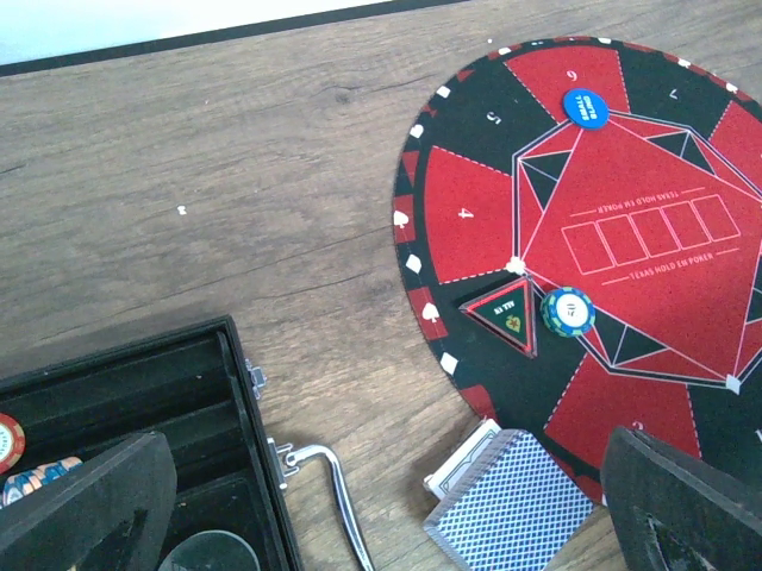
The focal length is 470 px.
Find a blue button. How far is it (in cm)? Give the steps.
Position in the image: (586, 107)
Edges: (568, 91), (602, 125)
Size in pixels = sqrt((602 - 568)**2 + (125 - 91)**2) = 48 px
True size ~ 4.9 cm
Distance from the camera = focal length * true size / size in pixels = 470 * 4.9 / 48 = 48.0 cm
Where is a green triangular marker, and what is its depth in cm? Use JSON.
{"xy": [504, 309], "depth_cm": 37.4}
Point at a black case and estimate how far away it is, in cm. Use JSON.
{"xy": [179, 383], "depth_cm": 30.8}
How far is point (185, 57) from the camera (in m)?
0.42
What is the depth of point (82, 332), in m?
0.32
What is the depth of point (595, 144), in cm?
45.6
